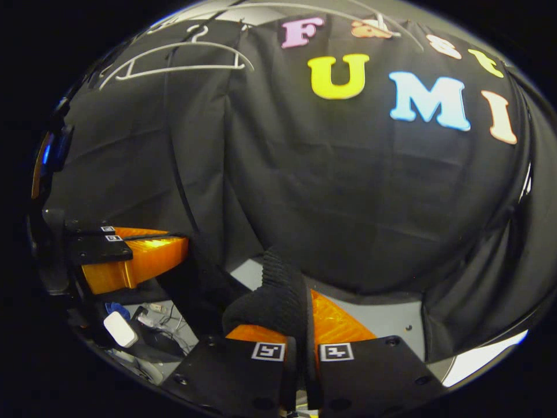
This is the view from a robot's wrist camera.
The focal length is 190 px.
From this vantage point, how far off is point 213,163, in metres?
Maybe 0.977 m.

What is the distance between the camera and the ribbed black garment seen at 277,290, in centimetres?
Its depth is about 10.9 cm.

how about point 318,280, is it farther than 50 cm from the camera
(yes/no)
Yes

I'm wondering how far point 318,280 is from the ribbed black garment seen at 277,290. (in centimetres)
Around 102.6 cm.

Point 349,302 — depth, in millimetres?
Around 900 mm.

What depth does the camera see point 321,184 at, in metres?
That's 0.804 m.

